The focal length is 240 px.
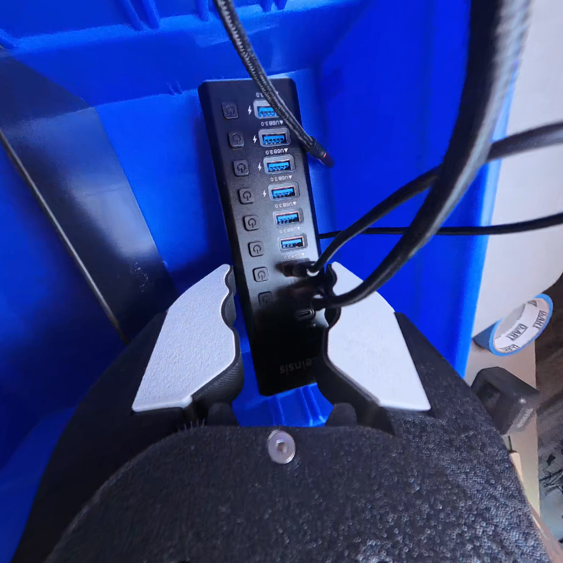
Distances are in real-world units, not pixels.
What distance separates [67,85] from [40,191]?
2.54 inches

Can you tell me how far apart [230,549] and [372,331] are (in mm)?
66

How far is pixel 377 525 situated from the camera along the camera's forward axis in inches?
1.57

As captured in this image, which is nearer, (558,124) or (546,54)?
(558,124)

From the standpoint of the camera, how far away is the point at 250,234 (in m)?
0.124

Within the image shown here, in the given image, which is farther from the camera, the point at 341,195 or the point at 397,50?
the point at 341,195

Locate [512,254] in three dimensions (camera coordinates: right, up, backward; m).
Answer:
(0.232, 0.028, -0.237)

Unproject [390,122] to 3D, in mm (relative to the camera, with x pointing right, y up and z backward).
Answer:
(51, 74, -109)

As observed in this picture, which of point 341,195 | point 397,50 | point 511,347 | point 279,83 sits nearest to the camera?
point 397,50

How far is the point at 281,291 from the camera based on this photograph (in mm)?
130

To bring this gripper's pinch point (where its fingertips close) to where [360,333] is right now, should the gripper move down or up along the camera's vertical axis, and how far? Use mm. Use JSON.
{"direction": "down", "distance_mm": 27}

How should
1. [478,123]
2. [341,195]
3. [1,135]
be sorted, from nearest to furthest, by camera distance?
[478,123]
[1,135]
[341,195]

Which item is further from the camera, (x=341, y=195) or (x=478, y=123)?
(x=341, y=195)

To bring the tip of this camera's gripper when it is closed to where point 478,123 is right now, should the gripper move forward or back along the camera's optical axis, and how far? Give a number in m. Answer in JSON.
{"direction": "back", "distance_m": 0.108}

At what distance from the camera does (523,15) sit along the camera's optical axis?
0.030 m

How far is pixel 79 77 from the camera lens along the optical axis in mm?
100

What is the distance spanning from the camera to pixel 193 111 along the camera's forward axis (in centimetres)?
13.6

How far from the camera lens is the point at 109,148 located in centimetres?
12.9

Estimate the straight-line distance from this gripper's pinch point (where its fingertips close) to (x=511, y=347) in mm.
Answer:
372

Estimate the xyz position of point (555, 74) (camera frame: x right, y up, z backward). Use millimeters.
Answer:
(205, 155, -177)

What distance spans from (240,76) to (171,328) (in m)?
0.137

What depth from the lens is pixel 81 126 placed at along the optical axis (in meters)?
0.108

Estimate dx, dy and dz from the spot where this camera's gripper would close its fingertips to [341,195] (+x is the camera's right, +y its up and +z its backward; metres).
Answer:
(0.042, 0.052, -0.020)

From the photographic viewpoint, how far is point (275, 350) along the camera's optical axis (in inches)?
5.15

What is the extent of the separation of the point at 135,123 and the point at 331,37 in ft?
0.366

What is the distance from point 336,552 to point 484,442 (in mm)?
41

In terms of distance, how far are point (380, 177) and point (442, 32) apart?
5.6cm
